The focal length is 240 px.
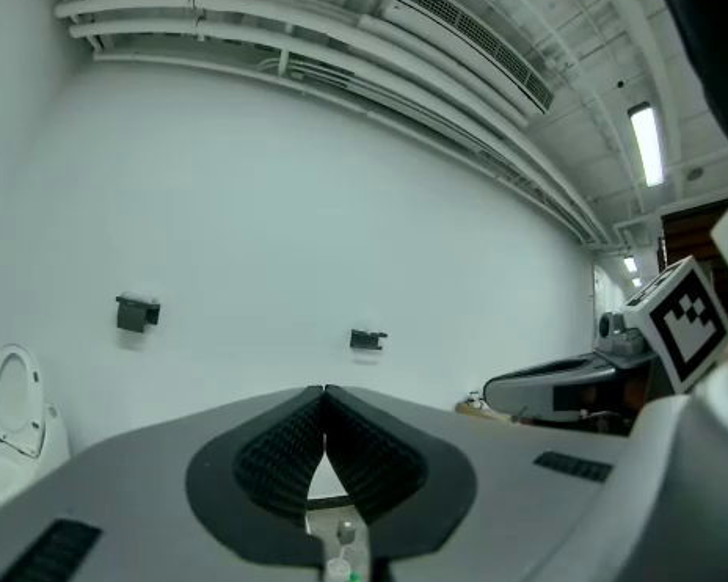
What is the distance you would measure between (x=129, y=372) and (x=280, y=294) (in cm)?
81.5

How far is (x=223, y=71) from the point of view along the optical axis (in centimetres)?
92.5

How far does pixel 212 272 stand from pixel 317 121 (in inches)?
42.53

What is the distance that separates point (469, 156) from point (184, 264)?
216.0cm

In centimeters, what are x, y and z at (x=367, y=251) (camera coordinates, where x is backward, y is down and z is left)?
(-132.6, -21.9, -2.5)

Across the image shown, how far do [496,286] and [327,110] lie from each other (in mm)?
1830

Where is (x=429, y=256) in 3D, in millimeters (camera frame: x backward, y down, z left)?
(-1545, -220, -428)

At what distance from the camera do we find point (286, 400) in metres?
0.099

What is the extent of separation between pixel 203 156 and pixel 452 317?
1.794 m

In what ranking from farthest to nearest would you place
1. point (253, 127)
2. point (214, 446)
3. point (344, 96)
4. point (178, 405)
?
point (344, 96) > point (253, 127) > point (178, 405) > point (214, 446)

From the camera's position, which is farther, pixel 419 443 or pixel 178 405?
pixel 178 405

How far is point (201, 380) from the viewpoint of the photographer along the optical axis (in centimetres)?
90.0

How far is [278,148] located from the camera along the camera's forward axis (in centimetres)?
109.4

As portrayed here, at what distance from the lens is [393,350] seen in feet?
4.545

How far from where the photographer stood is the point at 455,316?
1640mm

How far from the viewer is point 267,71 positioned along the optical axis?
3.260ft

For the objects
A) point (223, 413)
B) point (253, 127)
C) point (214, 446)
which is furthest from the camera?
point (253, 127)

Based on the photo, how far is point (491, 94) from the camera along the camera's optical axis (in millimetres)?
1199

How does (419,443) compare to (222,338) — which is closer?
(419,443)

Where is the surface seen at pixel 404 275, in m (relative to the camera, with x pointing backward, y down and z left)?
(-1.439, -0.092, -0.242)

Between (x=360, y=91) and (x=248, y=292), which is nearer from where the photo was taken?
(x=248, y=292)

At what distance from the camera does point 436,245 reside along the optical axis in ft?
5.196

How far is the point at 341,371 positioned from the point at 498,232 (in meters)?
1.745
